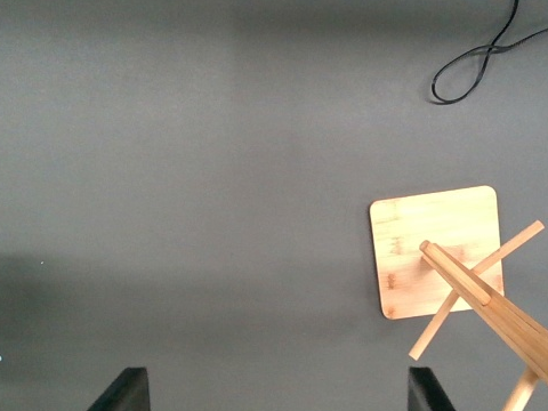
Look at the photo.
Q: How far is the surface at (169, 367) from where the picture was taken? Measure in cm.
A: About 62.2 cm.
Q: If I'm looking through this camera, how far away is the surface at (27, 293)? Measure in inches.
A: About 24.9 in.
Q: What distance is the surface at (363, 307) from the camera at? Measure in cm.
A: About 58.6 cm.
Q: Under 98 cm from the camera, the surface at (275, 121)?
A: Yes.
